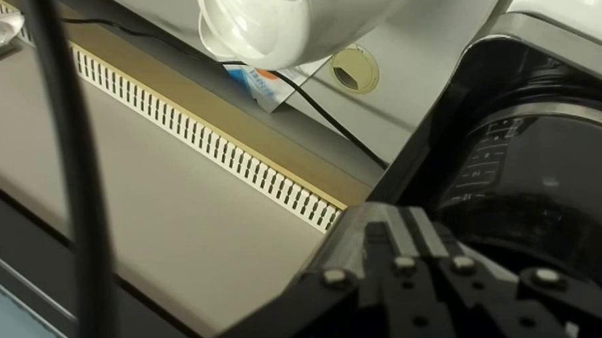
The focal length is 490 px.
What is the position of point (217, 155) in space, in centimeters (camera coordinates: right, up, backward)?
(-11.0, 1.7, -65.6)

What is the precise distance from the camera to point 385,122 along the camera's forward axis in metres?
0.682

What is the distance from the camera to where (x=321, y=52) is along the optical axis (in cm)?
40.1

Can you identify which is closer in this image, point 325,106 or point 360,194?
point 360,194

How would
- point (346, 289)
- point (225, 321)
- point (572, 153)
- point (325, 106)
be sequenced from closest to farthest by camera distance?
point (346, 289) < point (572, 153) < point (225, 321) < point (325, 106)

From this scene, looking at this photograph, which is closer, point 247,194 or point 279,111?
point 247,194

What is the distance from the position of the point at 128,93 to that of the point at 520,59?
0.508 m

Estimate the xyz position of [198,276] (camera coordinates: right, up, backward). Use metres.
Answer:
(-0.120, -0.127, -0.574)

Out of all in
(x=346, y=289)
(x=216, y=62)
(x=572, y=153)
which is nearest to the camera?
(x=346, y=289)

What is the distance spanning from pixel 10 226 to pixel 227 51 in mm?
350

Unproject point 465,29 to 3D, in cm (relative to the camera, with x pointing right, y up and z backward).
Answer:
(18.9, 16.1, -56.6)

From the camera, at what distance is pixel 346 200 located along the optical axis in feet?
1.973

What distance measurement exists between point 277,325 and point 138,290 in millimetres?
500

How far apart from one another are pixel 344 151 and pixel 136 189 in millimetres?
287

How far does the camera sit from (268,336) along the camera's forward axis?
0.318 feet

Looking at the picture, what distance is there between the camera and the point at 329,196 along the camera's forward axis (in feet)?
1.960

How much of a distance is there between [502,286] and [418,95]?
54.3 cm

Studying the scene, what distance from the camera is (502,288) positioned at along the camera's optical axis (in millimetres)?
117

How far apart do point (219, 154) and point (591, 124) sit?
44.6cm

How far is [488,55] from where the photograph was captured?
0.368 m

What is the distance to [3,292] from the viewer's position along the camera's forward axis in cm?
55.0

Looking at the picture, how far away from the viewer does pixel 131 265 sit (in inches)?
22.58

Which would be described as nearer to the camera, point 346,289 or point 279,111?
point 346,289
